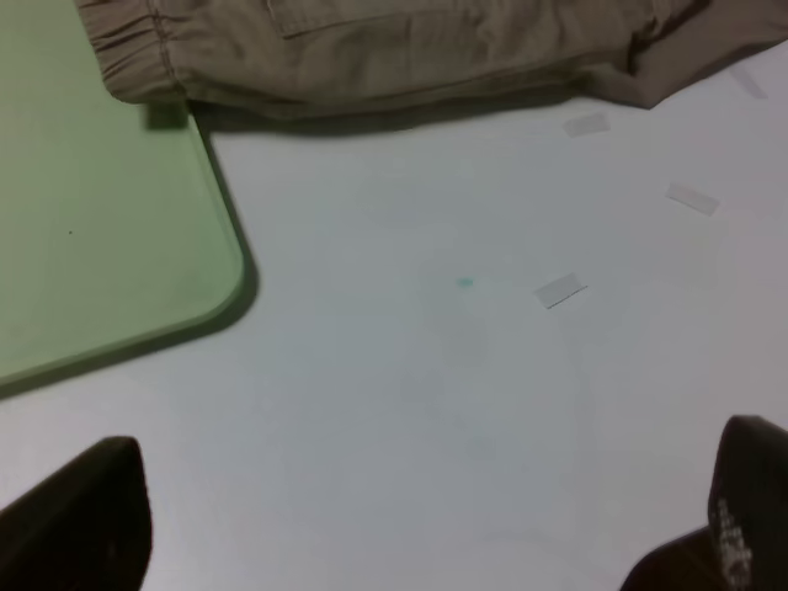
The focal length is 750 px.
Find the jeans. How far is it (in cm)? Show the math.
Location: (369, 49)
Opposite edges: (97, 59), (739, 59)
Span in the image = 739 - 97 = 642 px
Physical span ~ 41.2 cm
Depth = focal length * physical span / span in the image = 750 * 41.2 / 642 = 48.1 cm
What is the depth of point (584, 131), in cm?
47.5
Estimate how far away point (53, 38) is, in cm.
50.3
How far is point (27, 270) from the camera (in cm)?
40.5
